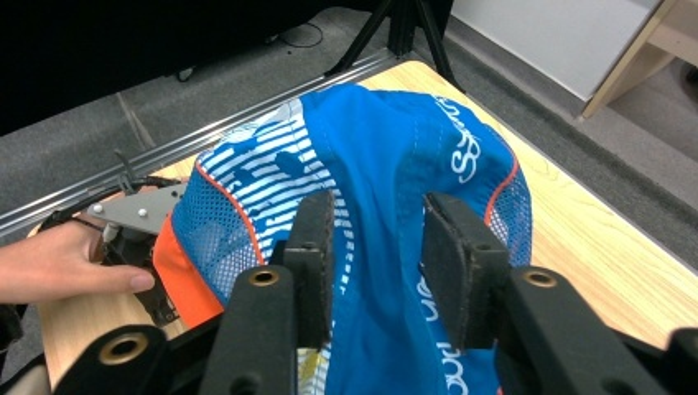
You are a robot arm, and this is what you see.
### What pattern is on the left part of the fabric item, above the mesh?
It has white stripes on a blue background.

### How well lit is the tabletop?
Brightly and clearly lit

### Compute the depth of the spot at pixel (163,116) in camera coordinates.
About 1.407 metres from the camera.

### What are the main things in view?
Fabric item, gripper jaws, hand, wooden tabletop, black stand legs, carpeted floor

### How far is the point at (387,155) from me, looking through this camera?
Maybe 0.124 metres.

